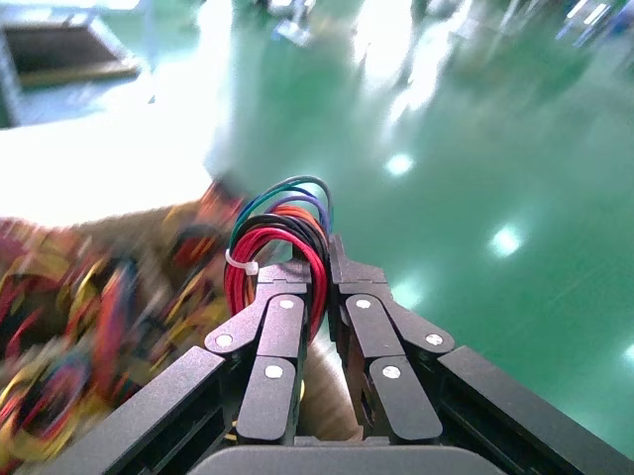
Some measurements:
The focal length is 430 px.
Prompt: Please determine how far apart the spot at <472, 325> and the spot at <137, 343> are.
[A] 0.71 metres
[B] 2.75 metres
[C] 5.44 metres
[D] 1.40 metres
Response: [D] 1.40 metres

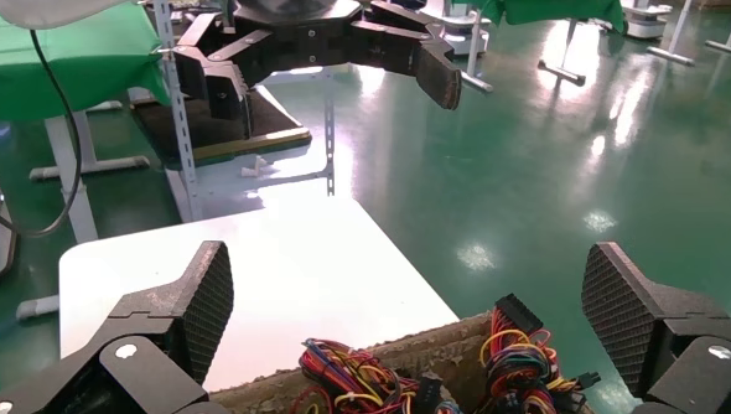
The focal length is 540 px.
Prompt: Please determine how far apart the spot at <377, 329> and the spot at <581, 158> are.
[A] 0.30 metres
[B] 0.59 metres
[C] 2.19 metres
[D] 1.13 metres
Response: [C] 2.19 metres

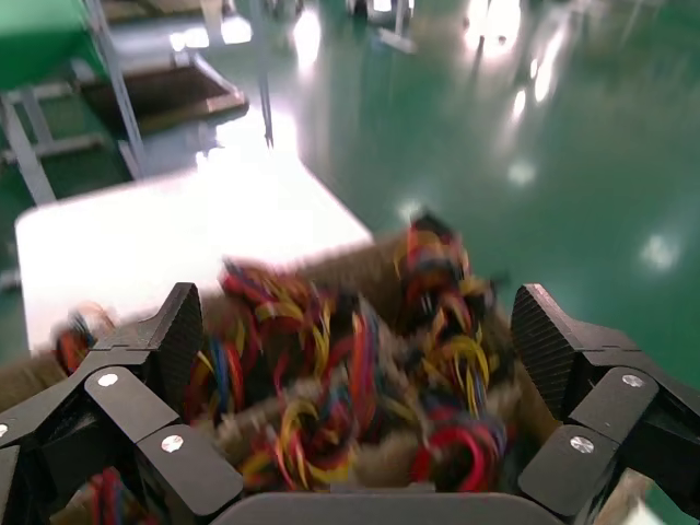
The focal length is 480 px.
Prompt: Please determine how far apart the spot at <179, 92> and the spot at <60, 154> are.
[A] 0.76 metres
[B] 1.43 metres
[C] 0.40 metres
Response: [A] 0.76 metres

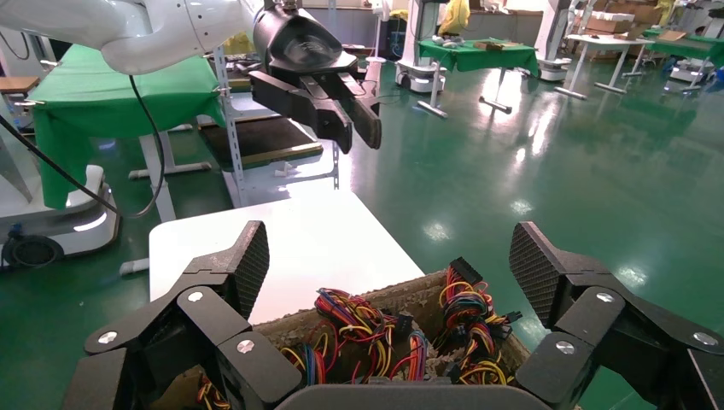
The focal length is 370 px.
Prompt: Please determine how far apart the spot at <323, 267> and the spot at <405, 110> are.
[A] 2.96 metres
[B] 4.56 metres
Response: [A] 2.96 metres

